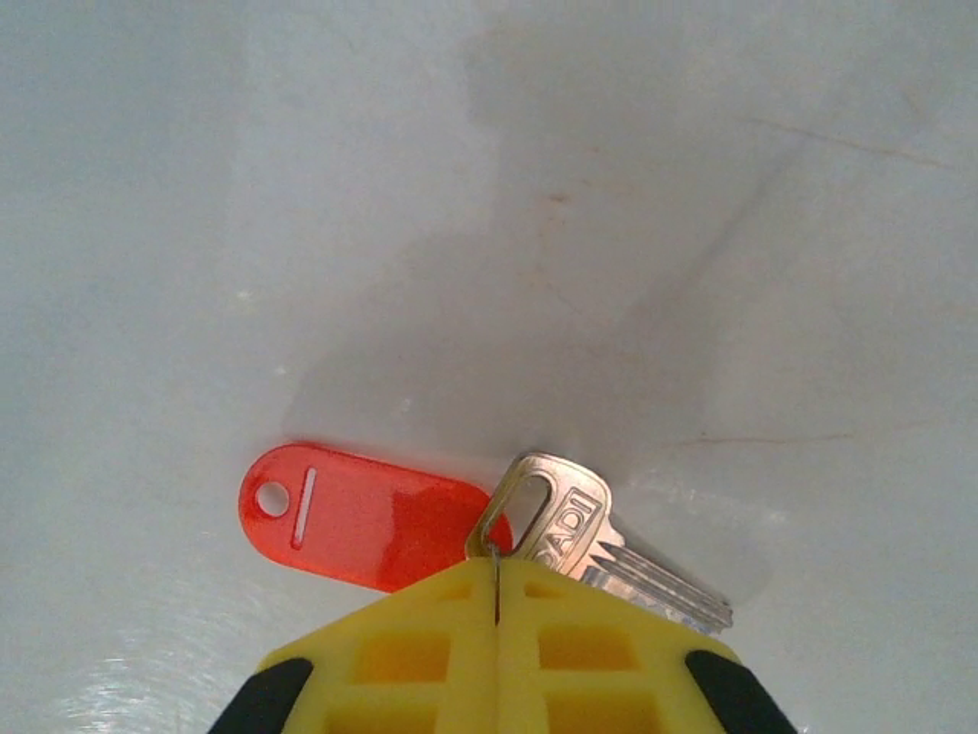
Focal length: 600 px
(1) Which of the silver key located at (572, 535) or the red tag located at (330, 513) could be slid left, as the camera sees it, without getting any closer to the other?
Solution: the red tag
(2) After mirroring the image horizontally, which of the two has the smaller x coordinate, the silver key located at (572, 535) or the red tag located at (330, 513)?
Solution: the silver key
